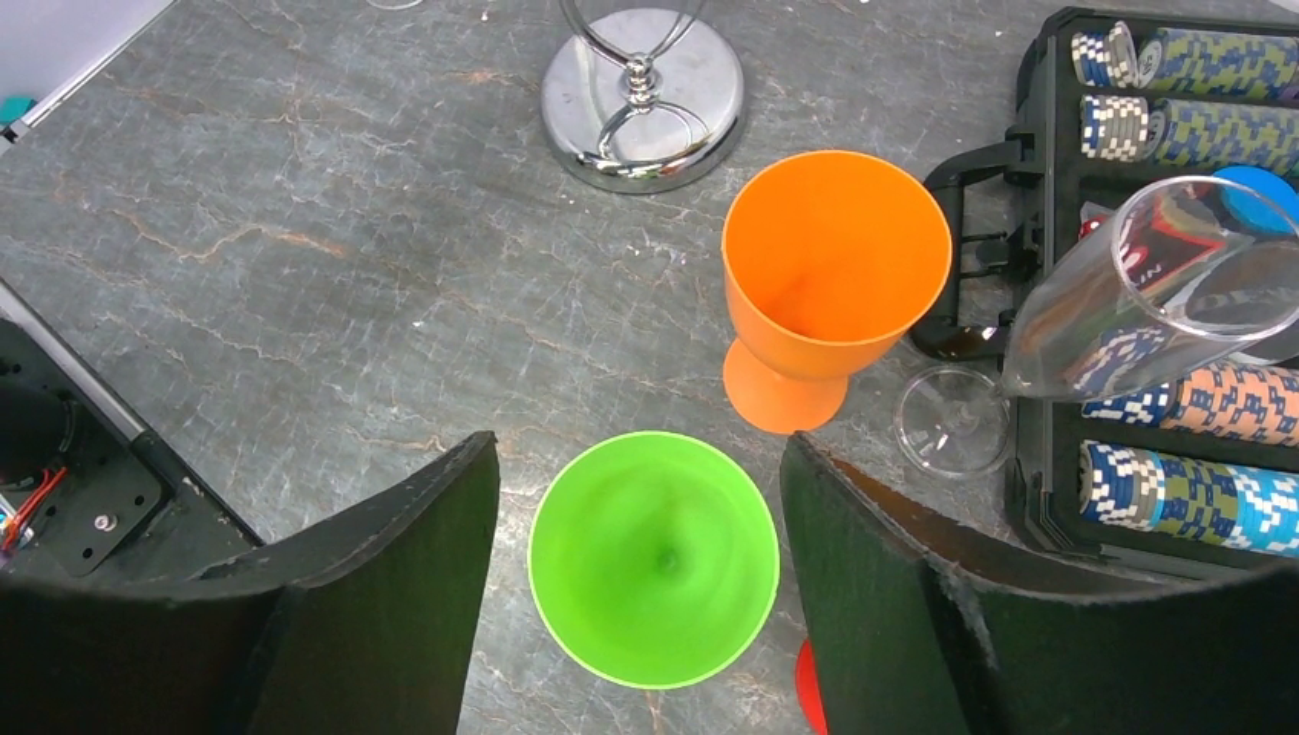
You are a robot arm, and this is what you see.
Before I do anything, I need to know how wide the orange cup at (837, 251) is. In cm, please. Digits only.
8.0

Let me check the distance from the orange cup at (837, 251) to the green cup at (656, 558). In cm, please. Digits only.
16.9

